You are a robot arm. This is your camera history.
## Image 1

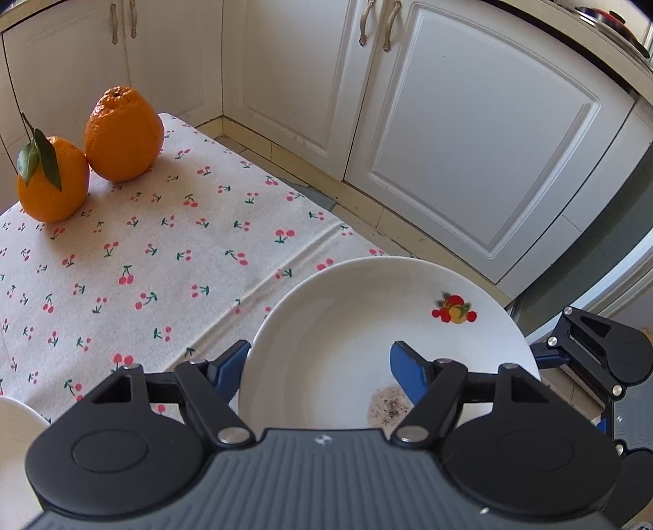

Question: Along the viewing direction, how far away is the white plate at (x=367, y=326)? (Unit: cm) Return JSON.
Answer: {"answer_cm": 17.6}

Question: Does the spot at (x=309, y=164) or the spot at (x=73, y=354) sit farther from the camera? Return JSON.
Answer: {"answer": "spot at (x=309, y=164)"}

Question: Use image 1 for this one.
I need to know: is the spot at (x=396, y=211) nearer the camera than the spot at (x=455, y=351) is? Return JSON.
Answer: {"answer": false}

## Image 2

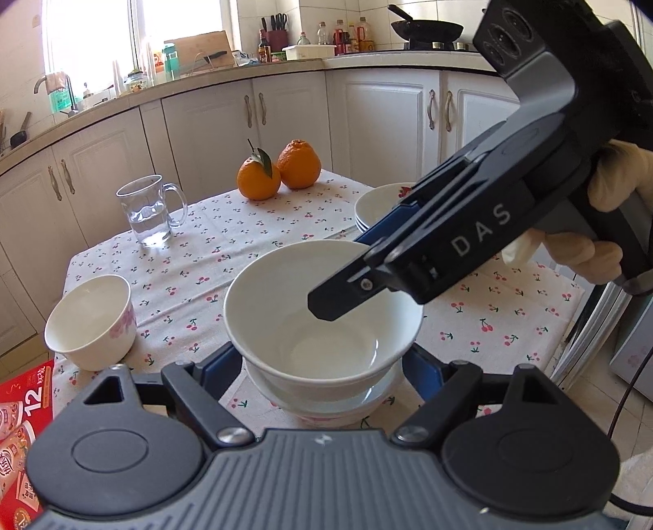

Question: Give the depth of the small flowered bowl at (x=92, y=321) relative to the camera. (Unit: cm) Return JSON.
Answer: {"answer_cm": 25.9}

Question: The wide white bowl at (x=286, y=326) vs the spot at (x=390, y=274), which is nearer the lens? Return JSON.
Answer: {"answer": "spot at (x=390, y=274)"}

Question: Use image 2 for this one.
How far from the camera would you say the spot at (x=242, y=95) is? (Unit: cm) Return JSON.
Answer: {"answer_cm": 104.9}

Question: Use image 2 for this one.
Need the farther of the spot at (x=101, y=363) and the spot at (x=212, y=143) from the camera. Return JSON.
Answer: {"answer": "spot at (x=212, y=143)"}

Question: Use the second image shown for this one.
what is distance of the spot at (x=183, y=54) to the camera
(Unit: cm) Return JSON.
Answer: {"answer_cm": 109.8}

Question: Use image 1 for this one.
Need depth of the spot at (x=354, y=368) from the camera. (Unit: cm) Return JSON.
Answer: {"answer_cm": 16.3}

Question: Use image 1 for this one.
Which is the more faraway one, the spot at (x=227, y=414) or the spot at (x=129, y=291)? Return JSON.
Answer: {"answer": "spot at (x=129, y=291)"}

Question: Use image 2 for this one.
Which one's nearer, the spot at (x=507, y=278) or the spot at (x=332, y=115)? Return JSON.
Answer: {"answer": "spot at (x=507, y=278)"}

